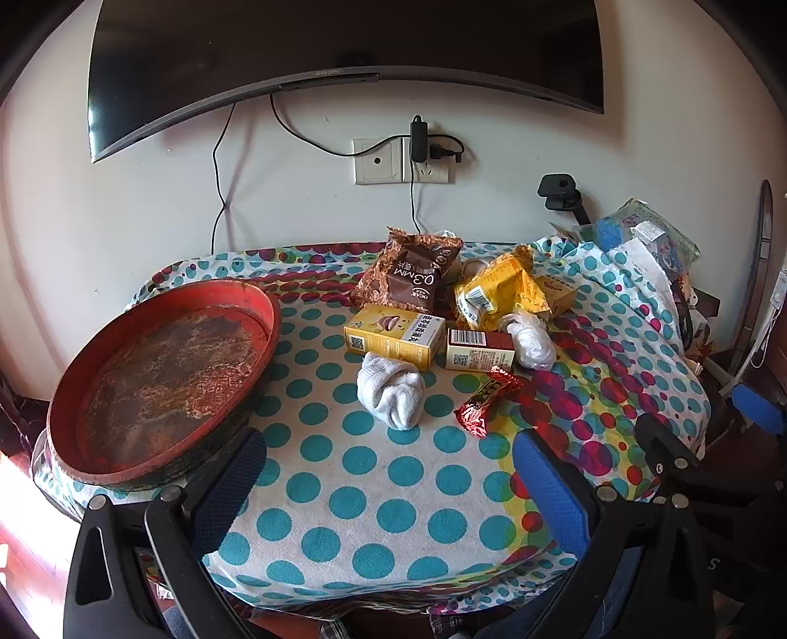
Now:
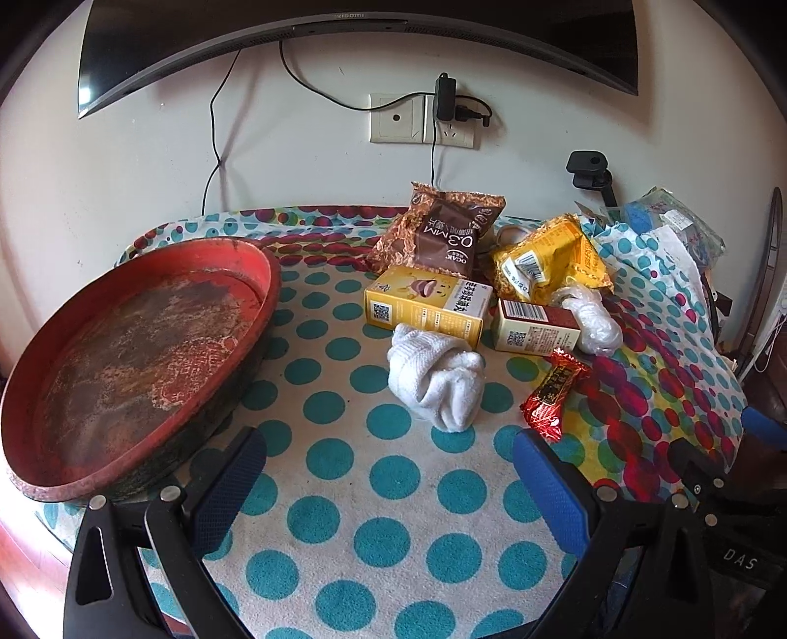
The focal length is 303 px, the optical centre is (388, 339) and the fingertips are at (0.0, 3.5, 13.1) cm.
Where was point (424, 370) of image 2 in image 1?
[378, 386]
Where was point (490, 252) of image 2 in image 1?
[453, 285]
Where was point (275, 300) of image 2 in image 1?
[278, 334]
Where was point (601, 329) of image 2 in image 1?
[534, 349]
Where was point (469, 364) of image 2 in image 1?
[411, 382]
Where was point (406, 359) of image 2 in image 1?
[366, 379]
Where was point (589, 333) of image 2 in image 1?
[524, 352]
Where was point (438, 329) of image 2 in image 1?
[398, 355]
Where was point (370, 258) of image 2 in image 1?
[354, 295]
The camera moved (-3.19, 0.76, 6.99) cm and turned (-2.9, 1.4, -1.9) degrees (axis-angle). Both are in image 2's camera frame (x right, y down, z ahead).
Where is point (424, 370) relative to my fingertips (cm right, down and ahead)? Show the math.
Same point in image 1: (378, 386)
Lens distortion: small
Corrected for the turn = (378, 386) rotated by (2.9, -1.4, 1.9) degrees = (369, 370)
Disparity in x = 369 − 424 = -55 px
Pixels from centre = 369 − 388 = -19 px
Depth = (focal length × move right − pixels from centre × move ahead) ÷ disparity = (303 × (-3.19) − (-19) × 6.99) ÷ (-55) = (-966.57 − (-132.81)) ÷ (-55) = -833.76 ÷ (-55) = 15.2 cm
Right of the camera = (x − centre x) × depth ÷ focal length = (424 − 388) × 15.2 ÷ 303 = 1.8 cm
Down from the camera = (y − centre y) × depth ÷ focal length = (370 − 339) × 15.2 ÷ 303 = 1.6 cm
From the fingertips = (right, down, depth) − fingertips = (1.8, 1.6, 15.2) − (0.0, 3.5, 13.1) = (1.8, -1.9, 2.1) cm
Would closing now pinch that exact spot? no
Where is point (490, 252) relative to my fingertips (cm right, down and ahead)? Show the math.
Same point in image 1: (453, 285)
Lens distortion: too large to triangulate
Depth by eye ≈ 29.7 cm
Right of the camera ≈ 10.7 cm
Down from the camera ≈ -9.1 cm
From the fingertips = (right, down, depth) − fingertips = (10.7, -9.1, 29.7) − (0.0, 3.5, 13.1) = (10.7, -12.6, 16.6) cm
Would closing now pinch that exact spot? no
